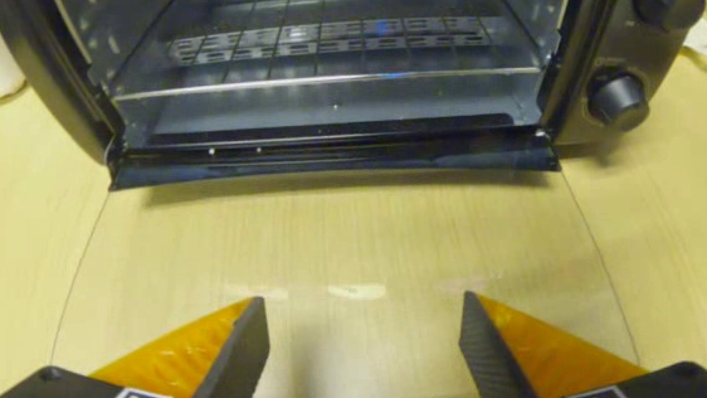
pixel (x=118, y=374) observed depth: 0.088 meters
pixel (x=40, y=105) observed depth: 0.332 meters
pixel (x=544, y=355) observed depth: 0.101 meters
pixel (x=691, y=239) observed depth: 0.194 meters
pixel (x=691, y=346) observed depth: 0.153 meters
pixel (x=609, y=102) observed depth: 0.176 meters
